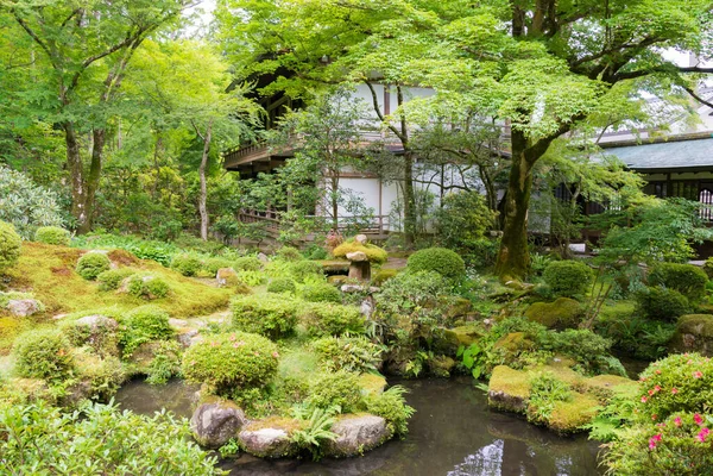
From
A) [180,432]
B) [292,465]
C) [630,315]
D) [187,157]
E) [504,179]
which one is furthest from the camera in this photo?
[187,157]

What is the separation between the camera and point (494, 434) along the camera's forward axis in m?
6.34

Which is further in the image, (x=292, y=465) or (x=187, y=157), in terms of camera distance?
(x=187, y=157)

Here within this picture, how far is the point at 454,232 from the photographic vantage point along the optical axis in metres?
14.5

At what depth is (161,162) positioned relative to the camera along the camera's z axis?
20.5 meters

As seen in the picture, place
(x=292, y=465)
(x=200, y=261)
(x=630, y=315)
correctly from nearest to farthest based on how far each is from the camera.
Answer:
(x=292, y=465), (x=630, y=315), (x=200, y=261)

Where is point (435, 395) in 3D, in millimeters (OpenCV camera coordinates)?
(1192, 2376, 7578)

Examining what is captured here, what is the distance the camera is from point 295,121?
1502cm

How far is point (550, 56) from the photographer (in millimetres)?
8461

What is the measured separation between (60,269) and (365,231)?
988 centimetres

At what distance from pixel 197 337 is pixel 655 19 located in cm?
846

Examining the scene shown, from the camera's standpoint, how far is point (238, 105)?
666 inches

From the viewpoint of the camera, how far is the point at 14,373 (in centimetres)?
630

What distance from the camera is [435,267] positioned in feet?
32.6

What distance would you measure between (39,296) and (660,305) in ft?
36.1

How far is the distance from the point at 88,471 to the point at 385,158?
13.7m

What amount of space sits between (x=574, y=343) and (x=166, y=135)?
750 inches

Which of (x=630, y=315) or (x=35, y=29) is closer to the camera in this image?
(x=630, y=315)

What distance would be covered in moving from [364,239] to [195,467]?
8288mm

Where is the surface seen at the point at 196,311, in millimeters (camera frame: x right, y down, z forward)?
(-2994, 1369, 9406)

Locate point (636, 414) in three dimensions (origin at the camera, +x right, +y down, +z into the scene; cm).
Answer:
(265, 167, 475)

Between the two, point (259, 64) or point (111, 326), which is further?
point (259, 64)

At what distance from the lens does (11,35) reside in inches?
537
